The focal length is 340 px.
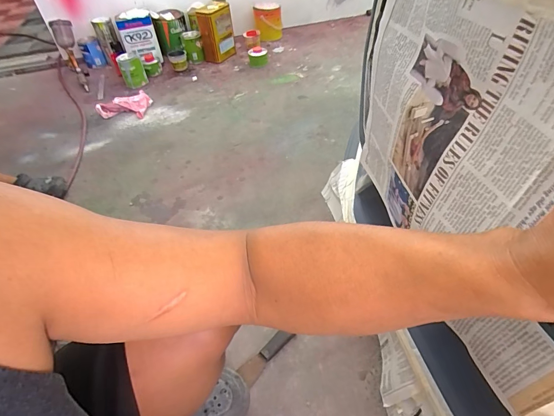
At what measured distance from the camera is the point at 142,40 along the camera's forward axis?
170.1cm

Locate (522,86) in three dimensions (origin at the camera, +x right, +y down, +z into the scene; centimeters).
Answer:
(18.5, -9.2, 25.9)

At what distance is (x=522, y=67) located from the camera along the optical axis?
25.7 centimetres

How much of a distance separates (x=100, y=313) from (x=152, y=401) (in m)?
0.204

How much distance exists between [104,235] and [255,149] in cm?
104.5

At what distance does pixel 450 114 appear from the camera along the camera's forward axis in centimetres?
33.1

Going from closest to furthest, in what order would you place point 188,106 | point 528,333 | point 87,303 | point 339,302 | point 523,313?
1. point 523,313
2. point 87,303
3. point 339,302
4. point 528,333
5. point 188,106

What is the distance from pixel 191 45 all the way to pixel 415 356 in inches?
67.74

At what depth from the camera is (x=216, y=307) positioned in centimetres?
25.6

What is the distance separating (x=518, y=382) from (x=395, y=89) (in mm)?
313

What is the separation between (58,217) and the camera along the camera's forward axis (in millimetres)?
201

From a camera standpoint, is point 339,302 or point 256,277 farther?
point 256,277

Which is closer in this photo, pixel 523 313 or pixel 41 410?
pixel 523 313

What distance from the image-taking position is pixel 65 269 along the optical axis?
0.195 metres

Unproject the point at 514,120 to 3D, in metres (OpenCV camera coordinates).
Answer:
(0.186, -0.069, 0.269)

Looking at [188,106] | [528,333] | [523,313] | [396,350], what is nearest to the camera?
[523,313]

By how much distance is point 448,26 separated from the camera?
0.315m

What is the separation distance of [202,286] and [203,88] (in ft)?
4.963

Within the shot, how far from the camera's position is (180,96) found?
5.120 ft

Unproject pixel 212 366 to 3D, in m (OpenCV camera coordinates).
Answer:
(-0.070, 0.175, 0.376)

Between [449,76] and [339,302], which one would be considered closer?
[339,302]

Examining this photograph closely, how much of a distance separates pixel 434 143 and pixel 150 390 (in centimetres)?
38.8

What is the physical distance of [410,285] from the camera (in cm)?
21.3
